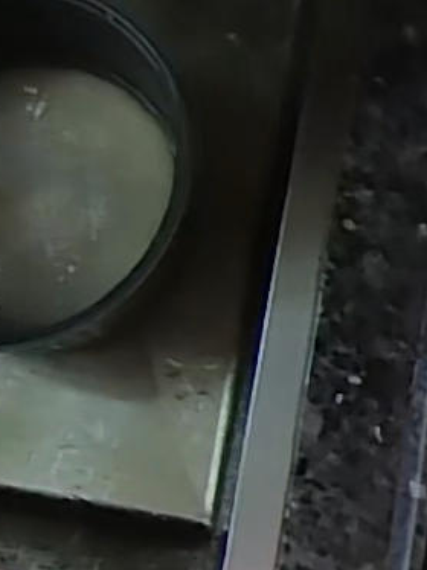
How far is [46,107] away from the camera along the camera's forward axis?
26.32 inches

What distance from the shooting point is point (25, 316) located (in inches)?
25.42

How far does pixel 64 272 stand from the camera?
2.151 feet

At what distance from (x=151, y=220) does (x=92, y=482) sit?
18.7 cm

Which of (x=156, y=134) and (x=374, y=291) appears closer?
(x=374, y=291)

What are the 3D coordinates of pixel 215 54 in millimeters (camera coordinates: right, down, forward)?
(2, -176, 715)

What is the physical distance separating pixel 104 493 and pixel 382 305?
27.7 centimetres

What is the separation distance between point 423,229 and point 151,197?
0.241 meters

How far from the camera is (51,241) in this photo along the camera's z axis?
66.0cm

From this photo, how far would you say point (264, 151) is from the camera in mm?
729

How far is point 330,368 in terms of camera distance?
480 millimetres

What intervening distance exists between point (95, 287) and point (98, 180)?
76 millimetres

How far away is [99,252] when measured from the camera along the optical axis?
2.172ft

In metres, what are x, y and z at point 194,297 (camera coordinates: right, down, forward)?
(-0.014, 0.009, 0.707)

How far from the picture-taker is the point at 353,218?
0.489 m

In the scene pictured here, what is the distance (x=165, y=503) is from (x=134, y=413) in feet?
0.214

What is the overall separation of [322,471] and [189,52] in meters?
0.365

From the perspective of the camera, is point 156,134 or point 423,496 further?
point 156,134

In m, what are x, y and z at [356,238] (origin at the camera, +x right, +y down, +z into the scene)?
(0.073, -0.024, 0.488)

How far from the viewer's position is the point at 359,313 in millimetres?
484

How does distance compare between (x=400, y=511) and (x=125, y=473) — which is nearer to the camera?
(x=400, y=511)
